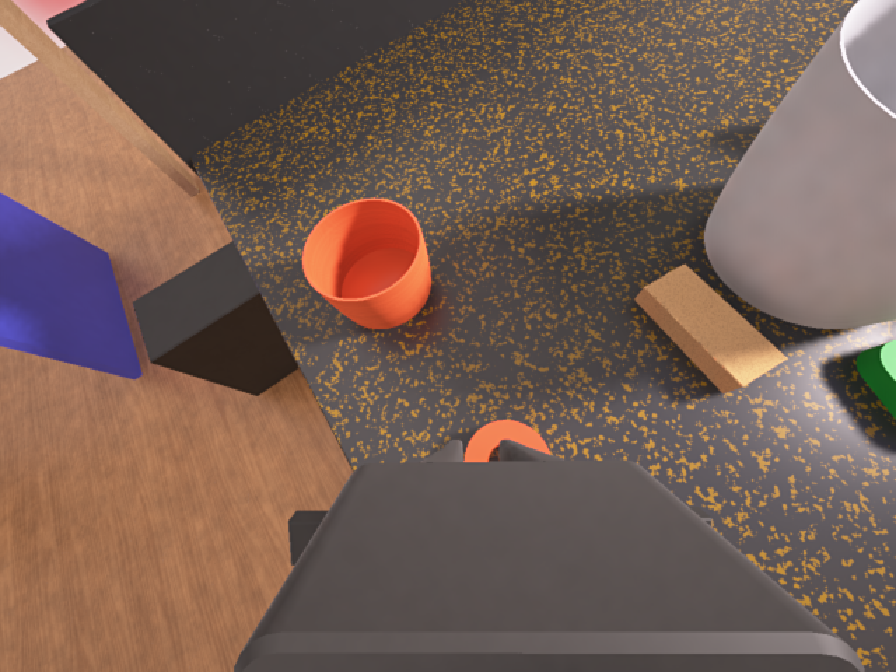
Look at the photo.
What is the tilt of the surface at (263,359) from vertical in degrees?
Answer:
0°
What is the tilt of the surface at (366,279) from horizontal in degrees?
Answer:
0°
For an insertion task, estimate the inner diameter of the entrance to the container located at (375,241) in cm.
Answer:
10.5 cm
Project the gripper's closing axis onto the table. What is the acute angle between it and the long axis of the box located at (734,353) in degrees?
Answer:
62°
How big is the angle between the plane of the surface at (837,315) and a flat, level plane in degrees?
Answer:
81°
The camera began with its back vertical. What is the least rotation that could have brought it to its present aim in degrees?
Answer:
67°
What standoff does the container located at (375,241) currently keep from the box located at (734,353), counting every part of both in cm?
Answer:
19.3 cm
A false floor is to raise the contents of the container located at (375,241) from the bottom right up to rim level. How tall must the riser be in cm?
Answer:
6.7 cm
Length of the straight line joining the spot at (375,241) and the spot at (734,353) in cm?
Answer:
34.0 cm
